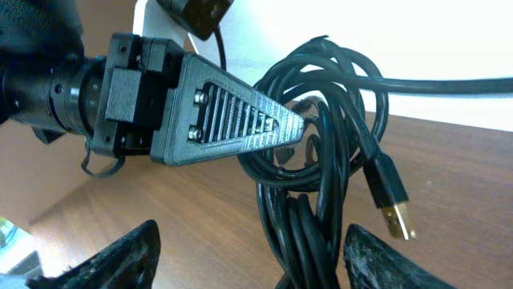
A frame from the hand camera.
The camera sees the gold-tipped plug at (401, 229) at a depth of 4 inches.
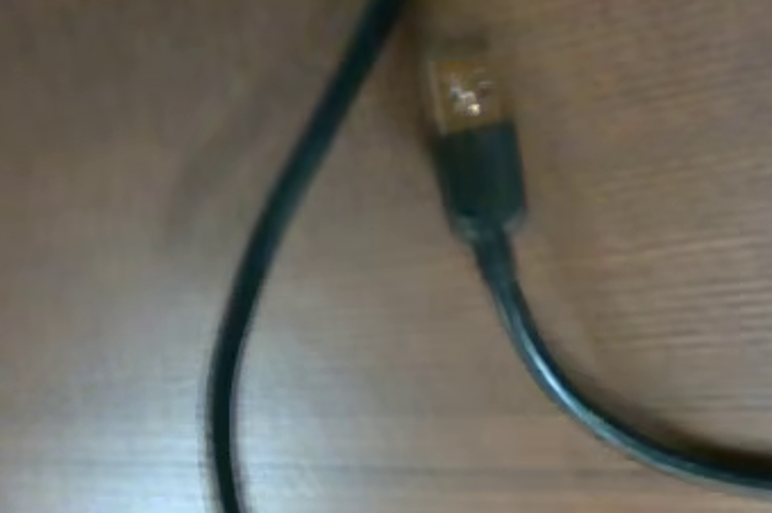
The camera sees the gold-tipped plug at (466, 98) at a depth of 5 inches.
